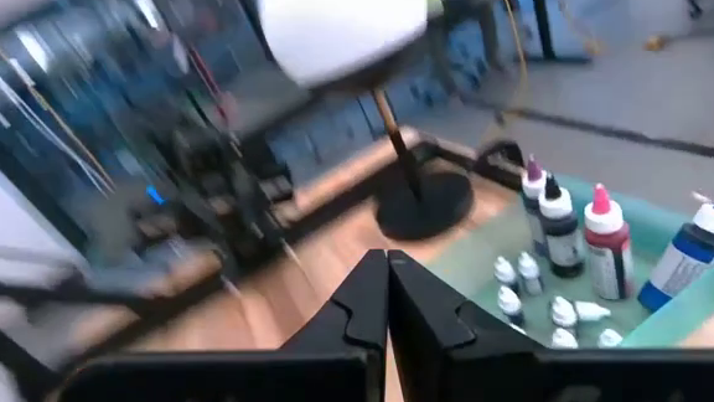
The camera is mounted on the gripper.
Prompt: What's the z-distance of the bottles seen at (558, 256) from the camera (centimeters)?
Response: 40.4 centimeters

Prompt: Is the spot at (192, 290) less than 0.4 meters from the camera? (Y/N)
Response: N

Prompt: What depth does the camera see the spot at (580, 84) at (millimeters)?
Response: 2442 millimeters

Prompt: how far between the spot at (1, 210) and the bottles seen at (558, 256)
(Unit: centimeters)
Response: 330.5 centimeters

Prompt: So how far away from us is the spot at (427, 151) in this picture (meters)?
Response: 0.723 meters

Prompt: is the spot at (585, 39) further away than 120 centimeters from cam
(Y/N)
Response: Y

